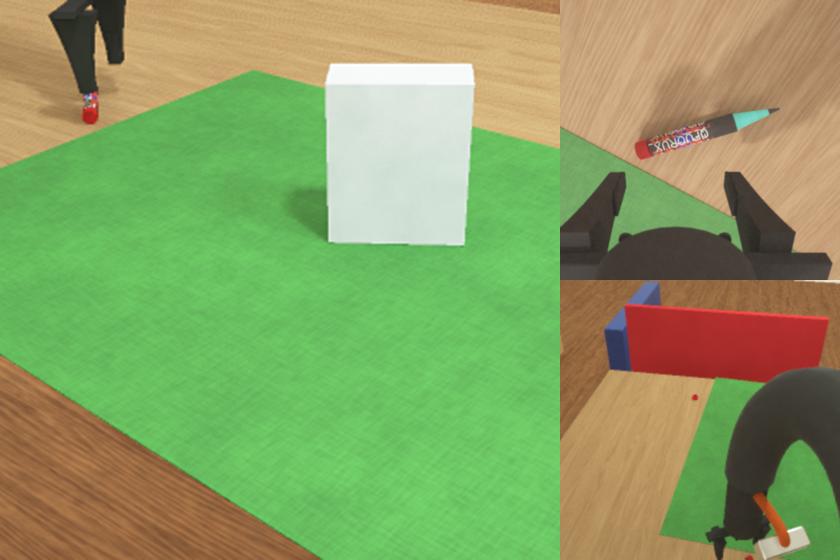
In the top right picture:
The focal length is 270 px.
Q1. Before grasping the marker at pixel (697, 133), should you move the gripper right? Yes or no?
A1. yes

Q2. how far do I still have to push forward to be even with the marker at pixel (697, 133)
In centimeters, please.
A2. 2

